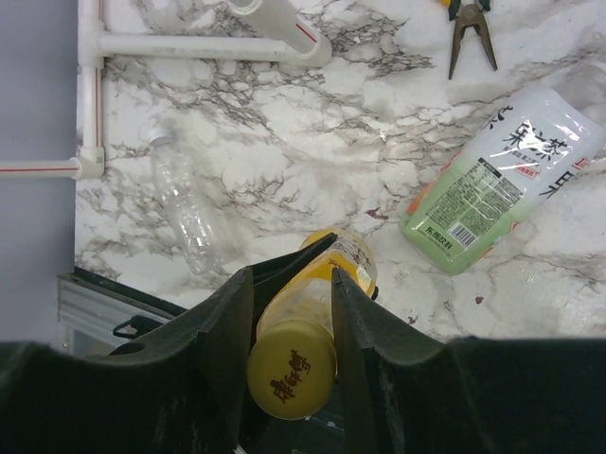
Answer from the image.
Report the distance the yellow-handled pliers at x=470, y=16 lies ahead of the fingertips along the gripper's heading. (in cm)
31.1 centimetres.
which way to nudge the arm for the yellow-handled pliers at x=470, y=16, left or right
My answer: right.
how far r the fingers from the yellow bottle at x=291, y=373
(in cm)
4.0 centimetres.
